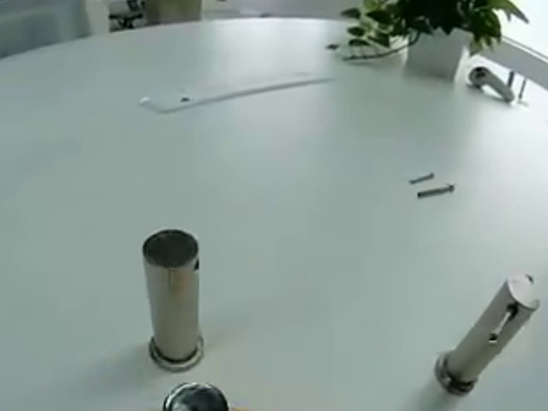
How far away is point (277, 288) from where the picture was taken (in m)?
0.20

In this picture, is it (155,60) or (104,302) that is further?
(155,60)

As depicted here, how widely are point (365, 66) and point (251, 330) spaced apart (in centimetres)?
66.1

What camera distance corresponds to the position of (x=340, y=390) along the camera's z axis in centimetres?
15.5

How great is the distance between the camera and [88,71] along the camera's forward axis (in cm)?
51.3

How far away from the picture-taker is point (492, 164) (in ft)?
1.34

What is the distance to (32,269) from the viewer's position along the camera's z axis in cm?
18.1

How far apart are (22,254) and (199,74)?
0.39 m

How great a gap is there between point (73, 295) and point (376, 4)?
853mm

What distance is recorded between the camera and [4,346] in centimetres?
13.7

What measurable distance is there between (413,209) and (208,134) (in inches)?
7.66

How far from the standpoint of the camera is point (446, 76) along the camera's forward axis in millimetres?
801

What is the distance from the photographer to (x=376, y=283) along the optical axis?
8.48 inches

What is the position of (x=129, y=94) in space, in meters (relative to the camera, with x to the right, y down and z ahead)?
(-0.173, -0.143, 0.426)

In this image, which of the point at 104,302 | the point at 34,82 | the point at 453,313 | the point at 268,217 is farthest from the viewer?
the point at 34,82

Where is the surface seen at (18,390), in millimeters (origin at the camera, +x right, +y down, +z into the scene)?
(-111, 82, 121)

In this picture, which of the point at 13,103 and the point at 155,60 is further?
the point at 155,60

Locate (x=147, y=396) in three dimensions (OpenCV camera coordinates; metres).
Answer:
(-0.051, 0.081, 0.137)

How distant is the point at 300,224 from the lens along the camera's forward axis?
249mm

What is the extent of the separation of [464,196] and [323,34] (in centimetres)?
82.3

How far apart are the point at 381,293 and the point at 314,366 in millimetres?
67

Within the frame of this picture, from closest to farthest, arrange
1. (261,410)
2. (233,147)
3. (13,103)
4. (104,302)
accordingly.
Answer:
(261,410)
(104,302)
(233,147)
(13,103)
